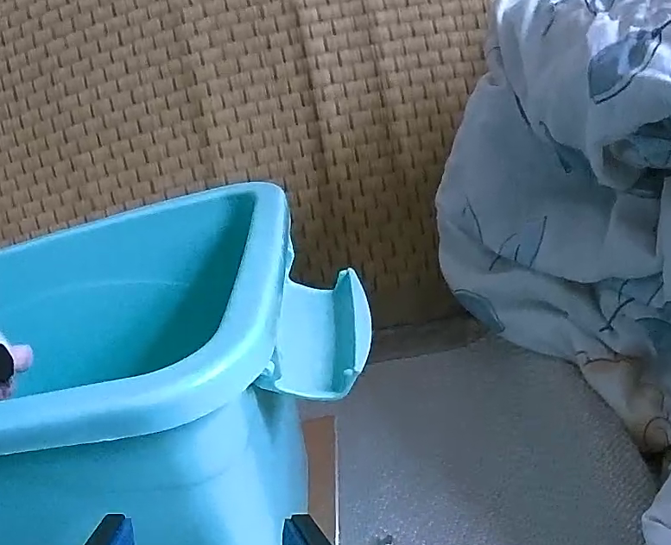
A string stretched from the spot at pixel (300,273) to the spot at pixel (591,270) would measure 24.1 centimetres.
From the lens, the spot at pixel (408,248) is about 48.5 centimetres away.
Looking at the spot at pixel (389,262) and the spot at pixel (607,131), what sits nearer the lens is the spot at pixel (607,131).
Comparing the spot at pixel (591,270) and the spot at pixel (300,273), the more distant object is the spot at pixel (300,273).
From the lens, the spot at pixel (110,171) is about 48.6 centimetres away.
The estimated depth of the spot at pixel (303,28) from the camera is 46.0 centimetres.
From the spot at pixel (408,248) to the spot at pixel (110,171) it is 23.9 centimetres.
